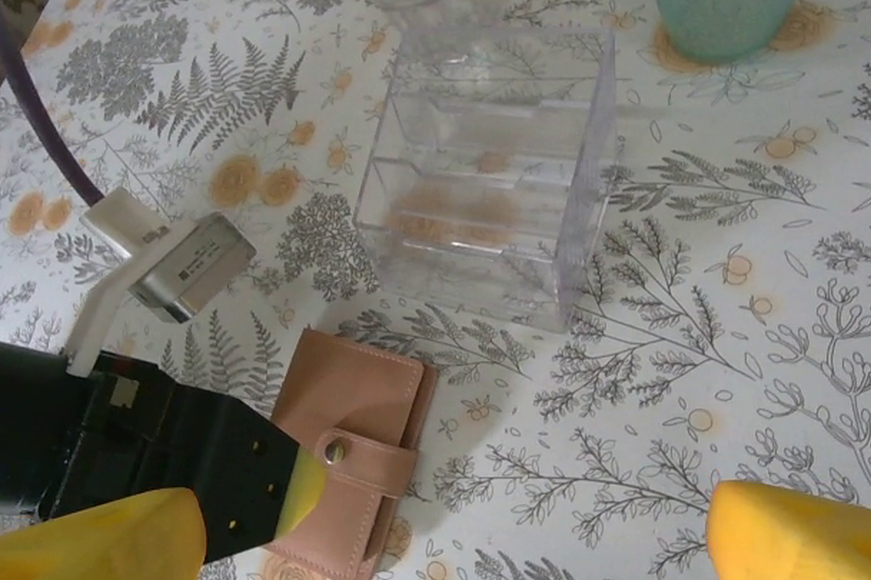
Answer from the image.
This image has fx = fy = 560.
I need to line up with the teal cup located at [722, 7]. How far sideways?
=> Right 117 millimeters
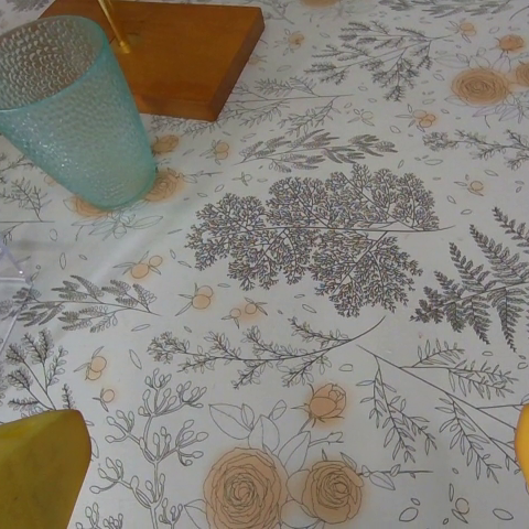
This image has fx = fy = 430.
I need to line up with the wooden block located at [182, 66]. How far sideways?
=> Left 89 millimeters
